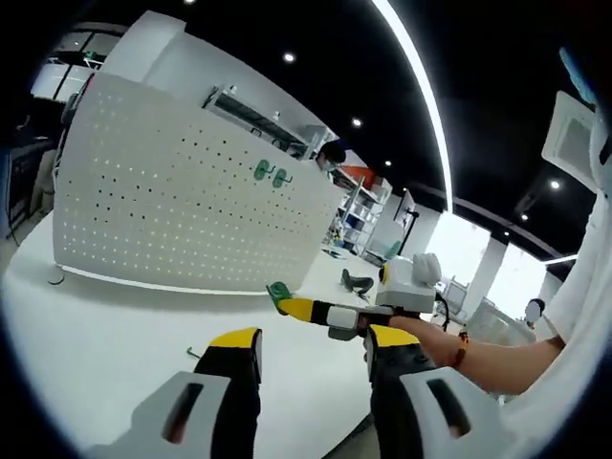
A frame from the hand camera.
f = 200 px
Out of the surface at x=460, y=244 and the surface at x=402, y=106, which one is the farther away? The surface at x=460, y=244 is the farther one.
Estimate the true distance between the surface at x=402, y=106 and the surface at x=266, y=369. No need to be exact. Looks like 3.3 m.
Which is farther out, the surface at x=188, y=84 or the surface at x=270, y=101? The farther one is the surface at x=270, y=101.
Could you figure out which of the surface at x=206, y=209 and the surface at x=266, y=369 is farther away? The surface at x=206, y=209, by depth.
How far does the surface at x=292, y=348 lie from the point of view of this shot? No need to be exact. Its depth is about 0.4 m.
